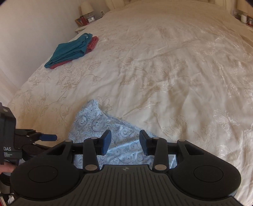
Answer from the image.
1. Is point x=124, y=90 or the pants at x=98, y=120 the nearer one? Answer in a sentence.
The pants at x=98, y=120 are closer.
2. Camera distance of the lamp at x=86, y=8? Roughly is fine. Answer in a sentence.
I'd say 133 cm.
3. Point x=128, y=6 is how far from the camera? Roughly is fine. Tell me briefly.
Approximately 112 cm.
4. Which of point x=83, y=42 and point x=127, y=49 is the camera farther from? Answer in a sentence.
The farther one is point x=83, y=42.
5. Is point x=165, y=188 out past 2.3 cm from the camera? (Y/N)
Y
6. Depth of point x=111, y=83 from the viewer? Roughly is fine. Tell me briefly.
Depth: 37 cm.
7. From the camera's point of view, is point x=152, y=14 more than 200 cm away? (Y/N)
N
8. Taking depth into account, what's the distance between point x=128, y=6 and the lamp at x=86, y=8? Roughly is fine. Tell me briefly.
Around 77 cm, point to point.
